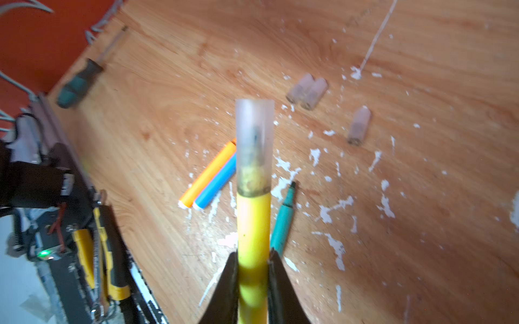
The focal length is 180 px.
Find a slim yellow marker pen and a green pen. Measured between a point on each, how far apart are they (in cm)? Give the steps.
Slim yellow marker pen: pixel (255, 111), depth ≈ 6.4 cm
Green pen: pixel (280, 233), depth ≈ 18.2 cm
Difference in the image plane ≈ 9.1 cm
Depth difference = 18.2 - 6.4 = 11.8 cm
Straight-line distance = sqrt(difference in the image plane^2 + depth difference^2) = sqrt(9.1^2 + 11.8^2) = 14.9 cm
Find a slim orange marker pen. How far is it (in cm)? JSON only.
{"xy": [228, 151], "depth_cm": 22.7}
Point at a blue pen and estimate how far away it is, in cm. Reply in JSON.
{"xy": [222, 178], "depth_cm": 22.2}
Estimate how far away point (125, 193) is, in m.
0.276
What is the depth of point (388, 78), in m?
0.206
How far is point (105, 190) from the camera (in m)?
0.290
